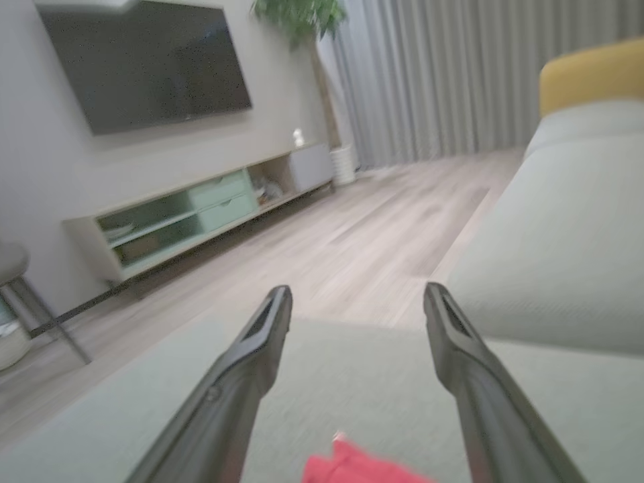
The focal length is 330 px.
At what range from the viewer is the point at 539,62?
2723 millimetres

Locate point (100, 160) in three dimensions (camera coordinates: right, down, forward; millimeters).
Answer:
(-1274, -462, 2041)

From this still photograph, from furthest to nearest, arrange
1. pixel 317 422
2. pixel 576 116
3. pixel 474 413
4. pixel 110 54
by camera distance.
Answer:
pixel 110 54
pixel 576 116
pixel 317 422
pixel 474 413

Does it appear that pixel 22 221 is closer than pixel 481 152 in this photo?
Yes

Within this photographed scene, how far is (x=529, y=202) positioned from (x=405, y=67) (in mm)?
3220

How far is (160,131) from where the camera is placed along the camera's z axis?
2319 millimetres

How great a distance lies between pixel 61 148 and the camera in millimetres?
1897

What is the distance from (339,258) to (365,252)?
0.438 ft

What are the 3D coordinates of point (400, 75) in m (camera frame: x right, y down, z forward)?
(0.806, -1.702, 3.452)

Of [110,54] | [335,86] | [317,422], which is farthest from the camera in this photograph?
[335,86]

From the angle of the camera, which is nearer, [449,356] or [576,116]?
[449,356]

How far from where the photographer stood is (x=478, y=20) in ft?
9.443

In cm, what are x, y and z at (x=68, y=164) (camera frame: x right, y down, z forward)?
(-136.8, -41.3, 191.9)

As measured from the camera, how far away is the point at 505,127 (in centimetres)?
305.1

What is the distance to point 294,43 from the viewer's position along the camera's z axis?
3.235 metres

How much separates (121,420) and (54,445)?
0.274 ft

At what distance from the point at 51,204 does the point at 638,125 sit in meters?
2.720

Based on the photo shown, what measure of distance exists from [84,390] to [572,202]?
5.112 feet

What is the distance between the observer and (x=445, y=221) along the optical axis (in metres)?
1.723

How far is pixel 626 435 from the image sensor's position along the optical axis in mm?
187

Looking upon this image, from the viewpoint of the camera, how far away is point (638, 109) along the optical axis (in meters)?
1.385

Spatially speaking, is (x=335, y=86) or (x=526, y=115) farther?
(x=335, y=86)

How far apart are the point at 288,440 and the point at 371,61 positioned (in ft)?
12.907
